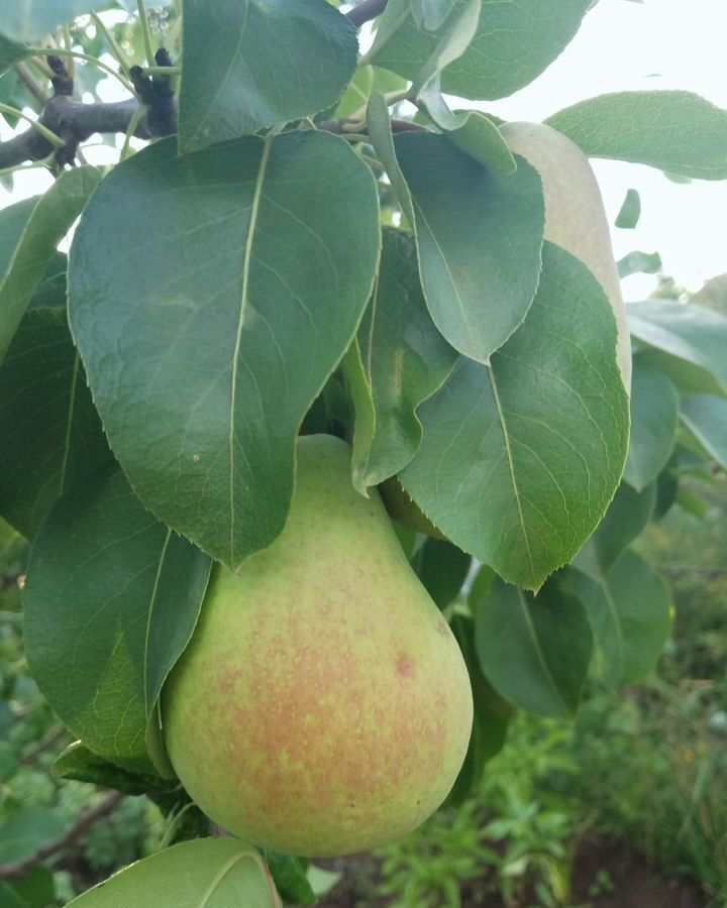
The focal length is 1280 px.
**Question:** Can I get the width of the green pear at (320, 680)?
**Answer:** Approx. 2.7 inches.

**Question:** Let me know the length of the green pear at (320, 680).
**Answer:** Approx. 3.8 inches.

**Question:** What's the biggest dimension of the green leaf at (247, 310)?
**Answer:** Approx. 3.4 inches.

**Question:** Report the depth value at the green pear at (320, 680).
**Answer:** Approx. 11.4 inches.

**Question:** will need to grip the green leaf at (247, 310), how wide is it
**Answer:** Approx. 2.4 inches.

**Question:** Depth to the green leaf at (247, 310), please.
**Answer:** Approx. 10.8 inches.

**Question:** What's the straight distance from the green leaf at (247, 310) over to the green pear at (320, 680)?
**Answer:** Approx. 3.3 inches.

